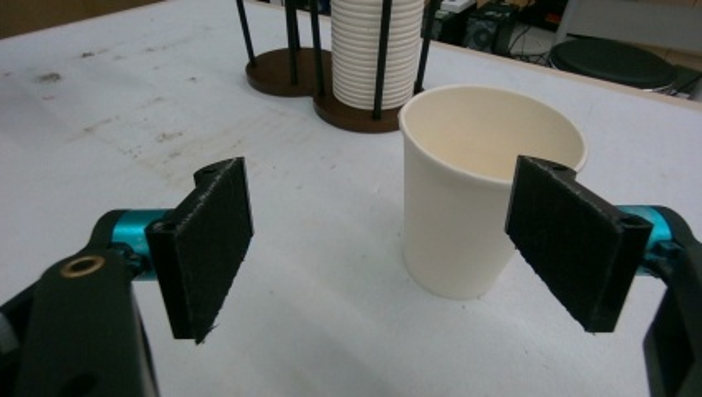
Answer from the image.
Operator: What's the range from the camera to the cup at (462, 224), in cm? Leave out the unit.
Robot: 14.8
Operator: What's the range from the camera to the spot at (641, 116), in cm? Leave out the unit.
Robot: 33.0
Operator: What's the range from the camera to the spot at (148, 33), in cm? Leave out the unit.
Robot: 49.8
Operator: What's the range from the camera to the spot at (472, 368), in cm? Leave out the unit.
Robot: 16.3
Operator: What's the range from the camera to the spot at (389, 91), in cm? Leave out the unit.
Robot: 30.5
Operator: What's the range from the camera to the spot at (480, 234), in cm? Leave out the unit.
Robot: 15.0
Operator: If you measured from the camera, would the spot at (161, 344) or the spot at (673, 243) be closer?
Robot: spot at (673, 243)
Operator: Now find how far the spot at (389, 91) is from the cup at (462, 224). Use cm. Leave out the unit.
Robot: 18.7
